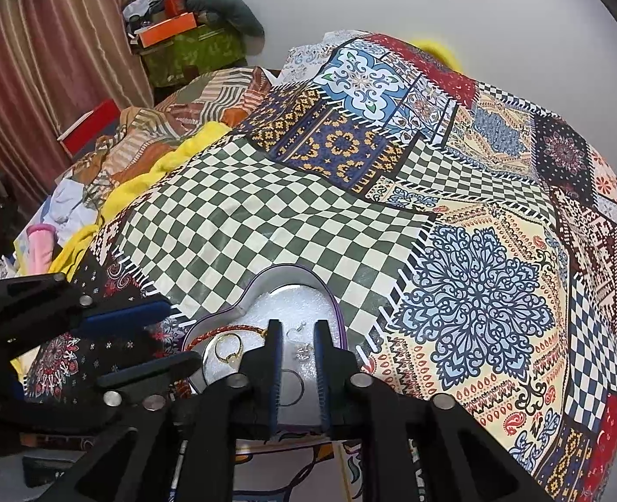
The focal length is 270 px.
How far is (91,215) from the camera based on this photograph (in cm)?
47.8

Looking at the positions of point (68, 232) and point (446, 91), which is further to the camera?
point (68, 232)

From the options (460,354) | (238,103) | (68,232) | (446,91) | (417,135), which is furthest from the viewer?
(238,103)

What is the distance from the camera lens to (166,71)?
3.552ft

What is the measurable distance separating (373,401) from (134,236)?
26.0 centimetres

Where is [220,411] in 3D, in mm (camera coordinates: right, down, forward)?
(-24, 45, 63)

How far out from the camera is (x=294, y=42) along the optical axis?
1118 mm

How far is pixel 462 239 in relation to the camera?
0.196m

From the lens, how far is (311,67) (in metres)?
0.366

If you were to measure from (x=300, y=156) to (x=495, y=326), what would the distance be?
10.49 inches

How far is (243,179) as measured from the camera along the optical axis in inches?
10.04

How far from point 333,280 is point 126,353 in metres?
0.170

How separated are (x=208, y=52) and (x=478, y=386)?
1.594 meters

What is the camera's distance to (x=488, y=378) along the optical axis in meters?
0.128

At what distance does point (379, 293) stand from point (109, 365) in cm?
21.4

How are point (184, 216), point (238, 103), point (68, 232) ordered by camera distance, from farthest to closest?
point (238, 103)
point (68, 232)
point (184, 216)

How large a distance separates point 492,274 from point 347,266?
0.121 meters

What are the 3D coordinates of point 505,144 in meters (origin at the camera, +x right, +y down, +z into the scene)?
(0.356, -0.194, 0.358)

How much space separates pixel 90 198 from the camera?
50.1 cm

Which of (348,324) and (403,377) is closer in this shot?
(403,377)

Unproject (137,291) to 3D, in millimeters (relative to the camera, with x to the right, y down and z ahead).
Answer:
(-149, 34, 198)

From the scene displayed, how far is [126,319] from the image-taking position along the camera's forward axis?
0.369 ft

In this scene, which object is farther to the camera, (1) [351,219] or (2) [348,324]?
(1) [351,219]
